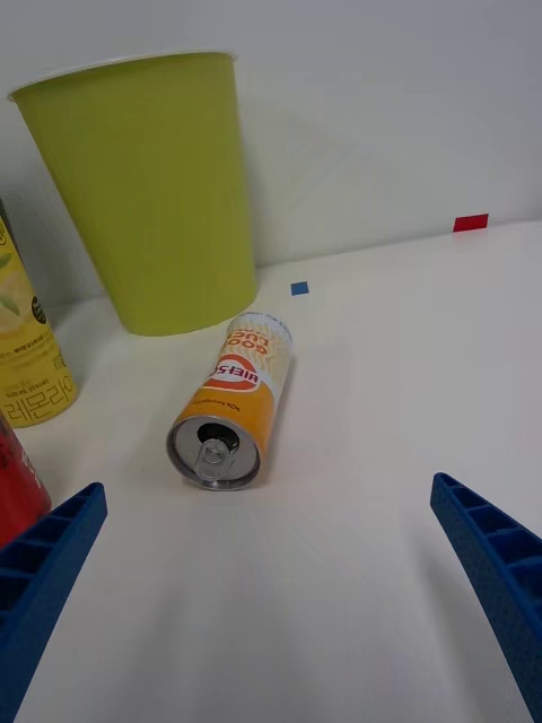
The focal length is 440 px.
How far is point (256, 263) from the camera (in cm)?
59.9
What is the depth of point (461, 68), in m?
0.49
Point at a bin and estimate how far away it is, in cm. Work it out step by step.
Location: (153, 192)
Opposite edges: (118, 62), (158, 336)
Size in pixels = √((158 - 118)² + (336 - 62)²) = 277 px
Physical size ≈ 23.2 cm
Depth = focal length × physical size / size in pixels = 440 × 23.2 / 277 = 36.9 cm
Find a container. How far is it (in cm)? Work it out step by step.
Location: (233, 401)
Opposite edges: (201, 385), (274, 421)
Size in pixels = √((274 - 201)² + (421 - 385)²) = 81 px
Physical size ≈ 4.6 cm
Depth = focal length × physical size / size in pixels = 440 × 4.6 / 81 = 25.0 cm
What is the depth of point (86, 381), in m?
0.39
